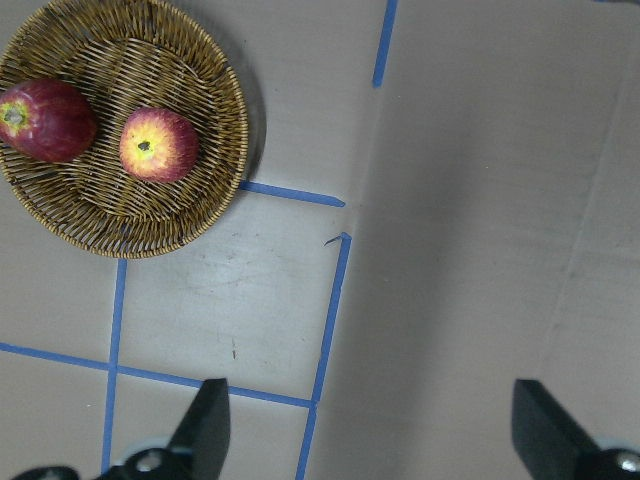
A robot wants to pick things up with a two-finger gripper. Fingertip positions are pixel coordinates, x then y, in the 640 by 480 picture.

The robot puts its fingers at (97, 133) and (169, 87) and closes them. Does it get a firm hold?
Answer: No

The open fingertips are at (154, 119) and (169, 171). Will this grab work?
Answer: No

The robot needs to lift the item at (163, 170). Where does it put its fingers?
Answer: [[161, 101], [161, 188]]

